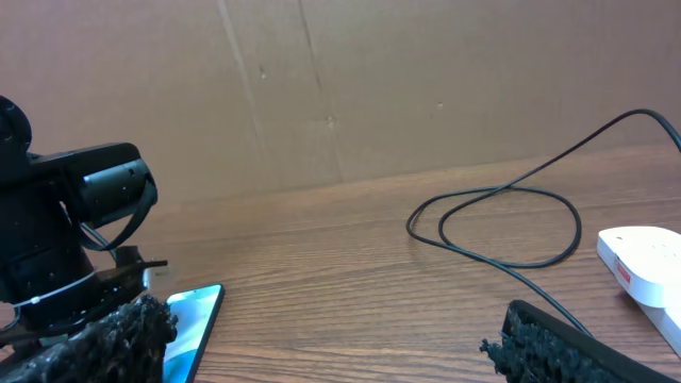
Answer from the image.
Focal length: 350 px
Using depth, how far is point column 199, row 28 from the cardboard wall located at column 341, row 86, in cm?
About 27.1 centimeters, straight-line.
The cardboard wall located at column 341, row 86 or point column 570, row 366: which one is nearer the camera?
Point column 570, row 366 is closer.
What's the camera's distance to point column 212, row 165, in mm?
Around 709 millimeters.
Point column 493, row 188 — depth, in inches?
Estimated at 19.4 inches.
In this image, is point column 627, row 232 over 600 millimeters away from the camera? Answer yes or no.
No
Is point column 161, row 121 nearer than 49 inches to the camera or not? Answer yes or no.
Yes
